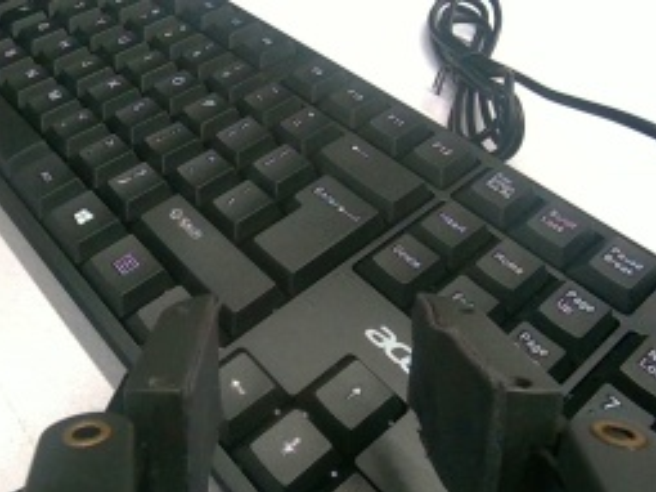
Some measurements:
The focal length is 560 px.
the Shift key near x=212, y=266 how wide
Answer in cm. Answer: I'd put it at 1.6 cm.
